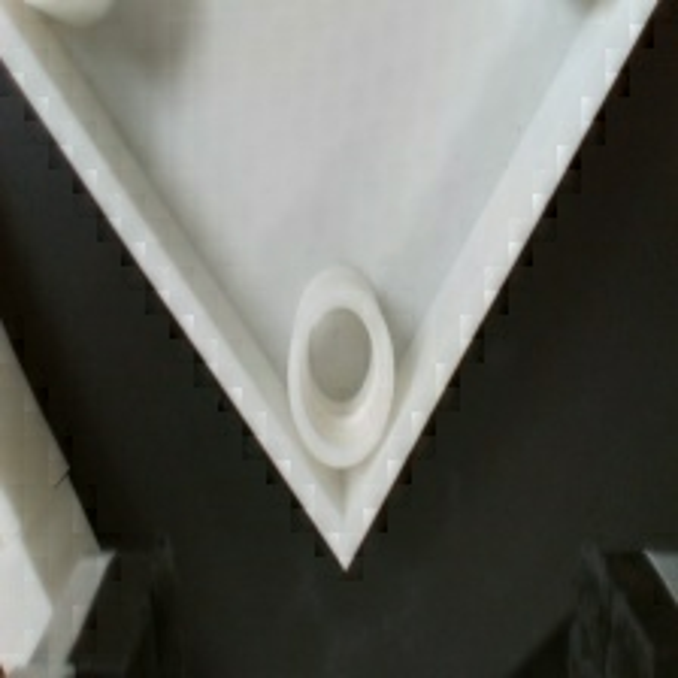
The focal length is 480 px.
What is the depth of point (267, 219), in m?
0.17
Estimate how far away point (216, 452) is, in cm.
17.6
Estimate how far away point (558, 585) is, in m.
0.19
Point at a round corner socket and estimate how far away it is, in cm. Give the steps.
Pixel: (343, 434)
Edges: (289, 367), (391, 367)
Span in pixels = 391 − 289 = 102 px
True span ≈ 3.3 cm
Distance from the camera = focal length × true span ÷ span in pixels = 480 × 3.3 ÷ 102 = 15.5 cm
